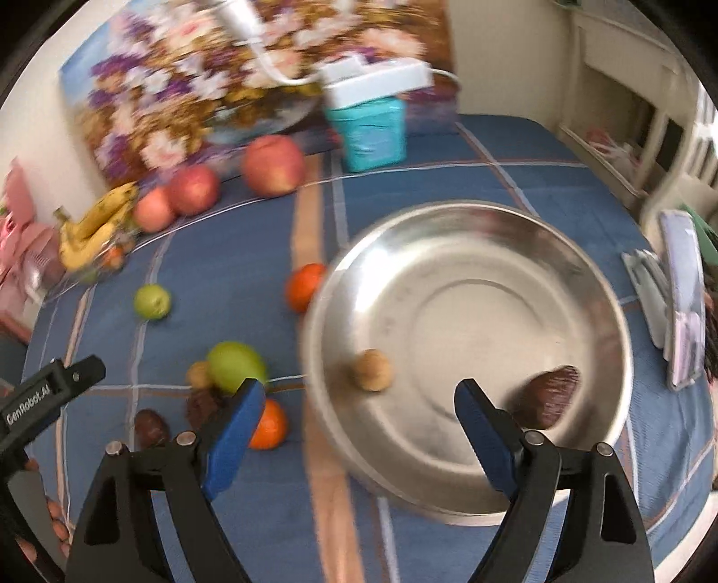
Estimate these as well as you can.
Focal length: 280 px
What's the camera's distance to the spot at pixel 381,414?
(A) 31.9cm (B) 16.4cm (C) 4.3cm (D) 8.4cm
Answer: B
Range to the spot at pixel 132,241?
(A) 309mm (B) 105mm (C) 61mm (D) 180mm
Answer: A
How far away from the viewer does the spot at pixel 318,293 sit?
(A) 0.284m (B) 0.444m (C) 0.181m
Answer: C
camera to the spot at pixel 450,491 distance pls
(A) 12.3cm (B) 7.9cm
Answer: A
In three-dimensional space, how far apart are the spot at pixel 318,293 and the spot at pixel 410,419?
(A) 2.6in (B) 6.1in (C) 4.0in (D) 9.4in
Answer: C
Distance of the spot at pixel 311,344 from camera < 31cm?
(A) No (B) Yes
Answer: B
